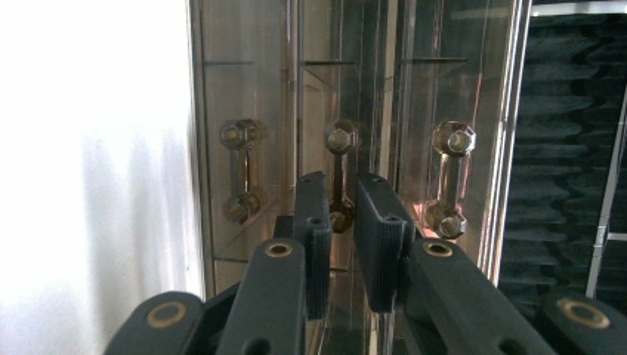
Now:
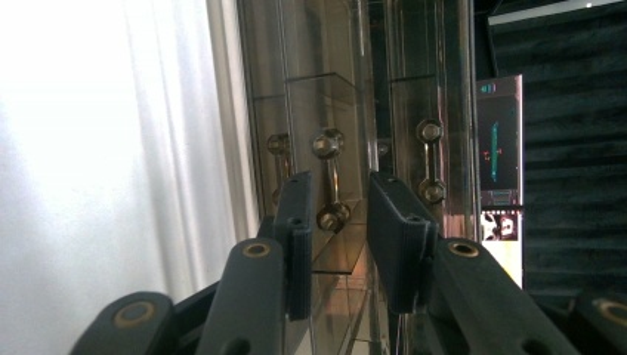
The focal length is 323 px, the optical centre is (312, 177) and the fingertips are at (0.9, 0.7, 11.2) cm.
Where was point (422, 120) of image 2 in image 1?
[447, 121]
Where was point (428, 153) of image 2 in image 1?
[445, 167]
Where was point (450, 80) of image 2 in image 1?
[487, 67]
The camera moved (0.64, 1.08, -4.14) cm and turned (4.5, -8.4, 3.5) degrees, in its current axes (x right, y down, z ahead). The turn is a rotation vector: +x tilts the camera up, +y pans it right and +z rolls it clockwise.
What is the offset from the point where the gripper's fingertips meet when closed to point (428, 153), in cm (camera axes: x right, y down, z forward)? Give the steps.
Match in image 1: (445, 167)
Lens distortion: small
Without the rotation = (445, 167) rotated by (-4.5, 8.4, -3.5) degrees = (504, 182)
Parallax in x = 504 - 428 = 76 px
Pixels from centre = 504 - 312 = 192 px
Depth = (focal length * move right - pixels from centre * move ahead) / parallax = (323 * 0.64 - 192 * (-4.14)) / 76 = (206.72 - (-794.88)) / 76 = 1001.6 / 76 = 13.2 cm
Right of the camera = (x - centre x) * depth / focal length = (428 - 312) * 13.2 / 323 = 4.7 cm
Down from the camera = (y - centre y) * depth / focal length = (153 - 177) * 13.2 / 323 = -1.0 cm
From the fingertips = (right, down, depth) - fingertips = (4.7, -1.0, 13.2) - (0.9, 0.7, 11.2) = (3.8, -1.7, 2.0) cm
Between the fingers? no
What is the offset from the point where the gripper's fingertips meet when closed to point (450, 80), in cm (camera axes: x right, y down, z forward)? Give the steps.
Match in image 1: (487, 67)
Lens distortion: small
Without the rotation = (487, 67) rotated by (-4.5, 8.4, -3.5) degrees = (541, 73)
Parallax in x = 541 - 450 = 91 px
Pixels from centre = 541 - 312 = 229 px
Depth = (focal length * move right - pixels from centre * move ahead) / parallax = (323 * 0.64 - 229 * (-4.14)) / 91 = (206.72 - (-948.06)) / 91 = 1154.78 / 91 = 12.7 cm
Right of the camera = (x - centre x) * depth / focal length = (450 - 312) * 12.7 / 323 = 5.4 cm
Down from the camera = (y - centre y) * depth / focal length = (80 - 177) * 12.7 / 323 = -3.8 cm
From the fingertips = (right, down, depth) - fingertips = (5.4, -3.8, 12.7) - (0.9, 0.7, 11.2) = (4.5, -4.5, 1.5) cm
Between the fingers? no
